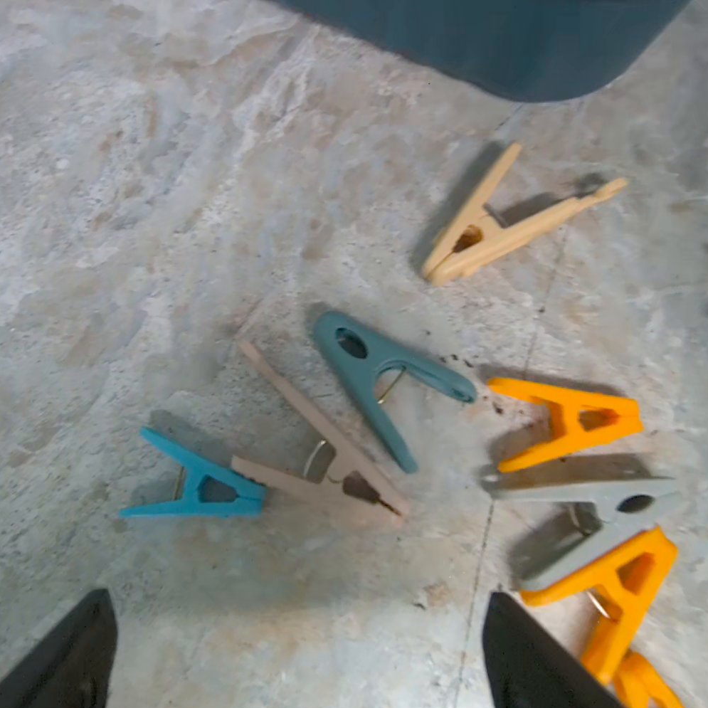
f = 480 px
Q: what's the in-plane offset to the blue peg at pixel (361,352) from the tool tip's line
A: 2.3 cm to the right / 0.3 cm up
Q: By how much should the gripper move forward to bring its tips level with the orange peg at pixel (613,411)?
A: ~6.7 cm
Q: Looking at this frame, should the TCP go left to align with the orange peg at pixel (613,411)?
A: No
Q: What distance along the pointing axis separates the jaws from the blue peg at pixel (361,352)?
A: ~8.8 cm
